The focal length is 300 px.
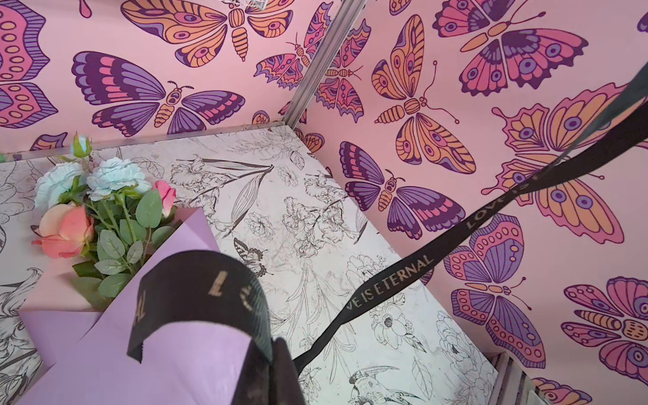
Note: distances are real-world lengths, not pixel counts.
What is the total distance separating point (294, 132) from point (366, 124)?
9.47 inches

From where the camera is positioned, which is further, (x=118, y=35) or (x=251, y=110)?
(x=251, y=110)

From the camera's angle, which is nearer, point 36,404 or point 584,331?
point 36,404

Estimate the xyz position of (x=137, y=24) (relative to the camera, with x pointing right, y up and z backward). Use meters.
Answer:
(-0.291, 0.261, -0.408)

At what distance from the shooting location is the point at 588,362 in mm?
663

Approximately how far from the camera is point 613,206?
0.584 m

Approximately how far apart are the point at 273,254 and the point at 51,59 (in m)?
0.447

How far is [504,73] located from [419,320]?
1.521ft

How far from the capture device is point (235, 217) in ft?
1.794

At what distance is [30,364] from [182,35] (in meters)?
0.487

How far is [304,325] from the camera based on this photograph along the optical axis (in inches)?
19.57

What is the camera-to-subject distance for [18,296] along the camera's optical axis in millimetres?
296

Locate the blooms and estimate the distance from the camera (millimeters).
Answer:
(66, 229), 324 millimeters

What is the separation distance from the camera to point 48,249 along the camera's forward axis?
0.308 m

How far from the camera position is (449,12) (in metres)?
0.629

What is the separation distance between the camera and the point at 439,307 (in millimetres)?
717

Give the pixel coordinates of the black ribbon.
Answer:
[388,282]

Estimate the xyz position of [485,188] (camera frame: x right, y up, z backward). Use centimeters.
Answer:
(31.4, 3.0, -67.8)

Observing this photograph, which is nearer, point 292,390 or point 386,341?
point 292,390
